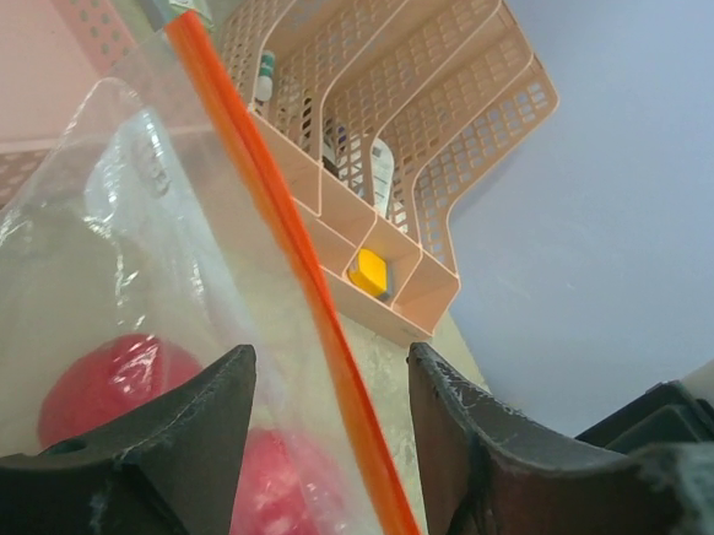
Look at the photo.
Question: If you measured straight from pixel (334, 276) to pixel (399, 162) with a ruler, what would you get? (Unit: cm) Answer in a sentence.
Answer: The estimated distance from pixel (399, 162) to pixel (334, 276) is 23.6cm.

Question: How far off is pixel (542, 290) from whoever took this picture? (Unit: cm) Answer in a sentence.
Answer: The distance from the camera to pixel (542, 290) is 71.9cm.

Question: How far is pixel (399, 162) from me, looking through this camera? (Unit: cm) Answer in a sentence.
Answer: Measured from the camera, pixel (399, 162) is 63.0cm away.

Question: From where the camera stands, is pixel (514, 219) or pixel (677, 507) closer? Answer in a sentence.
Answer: Between pixel (677, 507) and pixel (514, 219), the nearer to the camera turns out to be pixel (677, 507).

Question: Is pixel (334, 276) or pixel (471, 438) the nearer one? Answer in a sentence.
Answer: Comparing how far pixel (334, 276) and pixel (471, 438) are from the camera, the nearer is pixel (471, 438).

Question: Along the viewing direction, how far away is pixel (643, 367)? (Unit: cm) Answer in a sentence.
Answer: From the viewpoint of this photo, pixel (643, 367) is 67.6cm away.

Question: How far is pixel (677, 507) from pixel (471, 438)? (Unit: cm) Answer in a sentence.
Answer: Measured point to point, pixel (677, 507) and pixel (471, 438) are 4.5cm apart.

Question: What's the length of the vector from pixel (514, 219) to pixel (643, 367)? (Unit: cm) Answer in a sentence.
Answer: Pixel (514, 219) and pixel (643, 367) sit about 28.0cm from each other.

